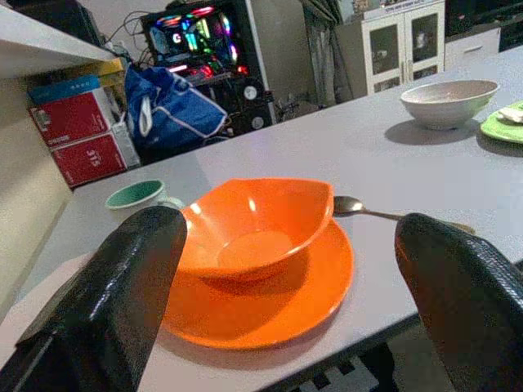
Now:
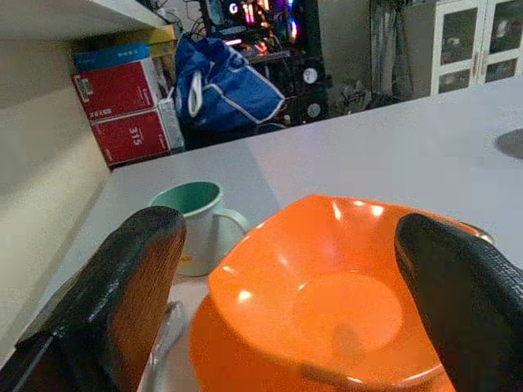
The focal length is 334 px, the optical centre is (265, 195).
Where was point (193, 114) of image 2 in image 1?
[144, 134]
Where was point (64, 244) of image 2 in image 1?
[34, 253]
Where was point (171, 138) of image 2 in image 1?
[127, 157]
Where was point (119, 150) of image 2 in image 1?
[79, 172]
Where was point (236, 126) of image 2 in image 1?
[186, 142]
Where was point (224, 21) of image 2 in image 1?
[169, 50]
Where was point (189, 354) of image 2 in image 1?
hidden
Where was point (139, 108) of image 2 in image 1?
[94, 132]
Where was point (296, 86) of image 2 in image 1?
[239, 103]
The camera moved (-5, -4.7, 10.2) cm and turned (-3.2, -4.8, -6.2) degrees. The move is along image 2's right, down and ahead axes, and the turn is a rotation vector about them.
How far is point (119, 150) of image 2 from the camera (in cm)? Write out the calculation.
Match in image 1: (79, 172)
Lens distortion: small
Corrected for the turn = (79, 172) rotated by (3.2, 4.8, 6.2) degrees = (117, 137)
Disparity in y = 137 − 150 = -13 px
Pixels from centre = 137 − 195 = -58 px
Depth = (focal length × move down − pixels from centre × move ahead) ÷ disparity = (334 × (-4.7) − (-58) × 10.2) ÷ (-13) = (-1569.8 − (-591.6)) ÷ (-13) = -978.2 ÷ (-13) = 75.2 cm
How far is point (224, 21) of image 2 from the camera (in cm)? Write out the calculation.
Match in image 1: (169, 50)
Lens distortion: small
Corrected for the turn = (169, 50) rotated by (3.2, 4.8, 6.2) degrees = (214, 22)
Disparity in x = 214 − 224 = -10 px
Pixels from centre = 214 − 265 = -51 px
Depth = (focal length × move right − pixels from centre × move ahead) ÷ disparity = (334 × (-5) − (-51) × 10.2) ÷ (-10) = (-1670 − (-520.2)) ÷ (-10) = -1149.8 ÷ (-10) = 115.0 cm
